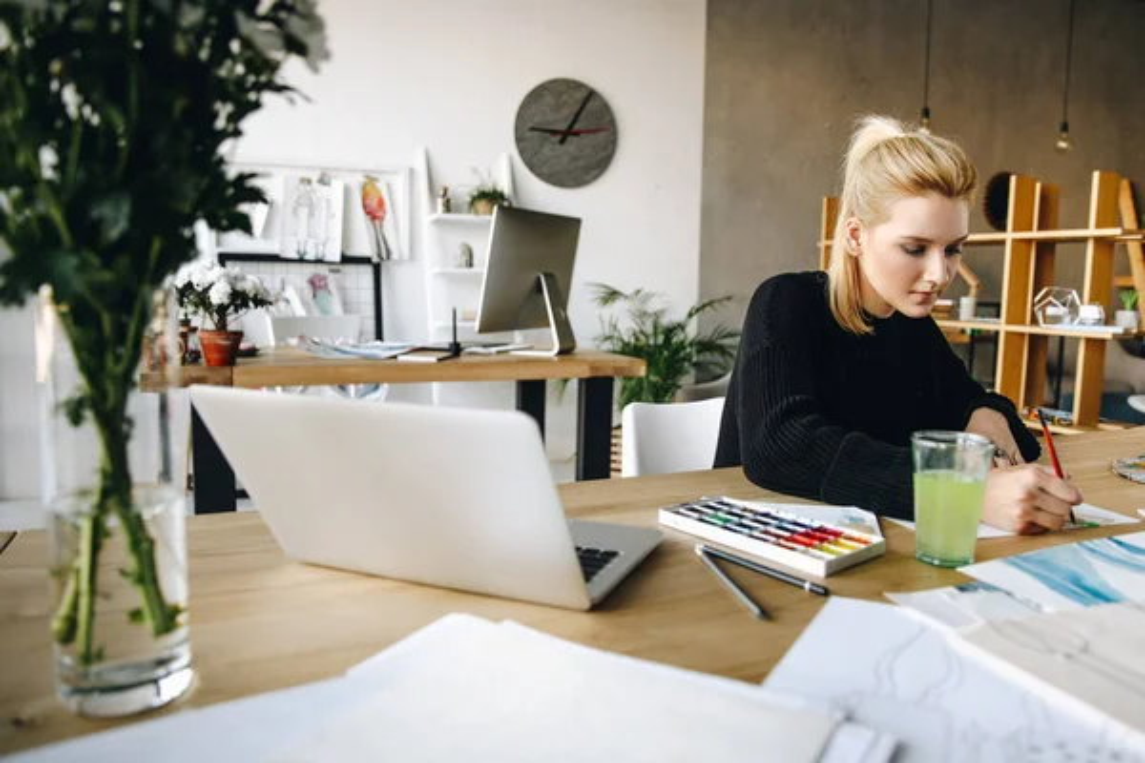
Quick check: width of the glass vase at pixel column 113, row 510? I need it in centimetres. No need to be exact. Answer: around 10 centimeters
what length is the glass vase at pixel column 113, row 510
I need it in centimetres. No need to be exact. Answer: around 29 centimeters
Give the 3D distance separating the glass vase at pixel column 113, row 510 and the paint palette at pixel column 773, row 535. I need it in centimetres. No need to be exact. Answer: around 66 centimeters
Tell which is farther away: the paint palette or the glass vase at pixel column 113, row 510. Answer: the paint palette
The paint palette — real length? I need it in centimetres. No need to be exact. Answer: around 24 centimeters
